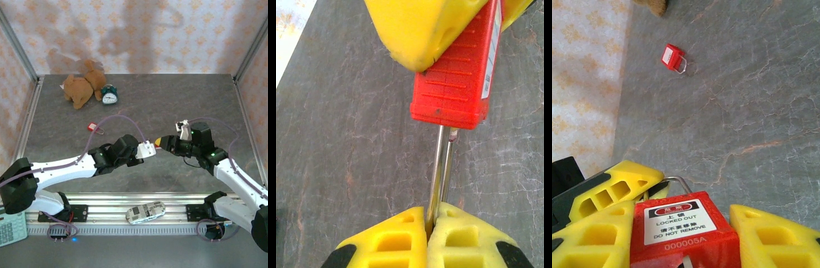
**Question:** Tell me the distance from the camera to the thin metal shackle at (440,168). A rough figure will do. Reply in plain English.
**Answer:** The thin metal shackle at (440,168) appears at a camera distance of 3 inches.

**Question:** To center the thin metal shackle at (440,168) on the gripper's axis, what sideways and vertical motion is required? A rough figure will do. Reply in plain English.
**Answer:** Relative to where the gripper currently aims, the thin metal shackle at (440,168) lies 0 inches to the right and 1 inch up.

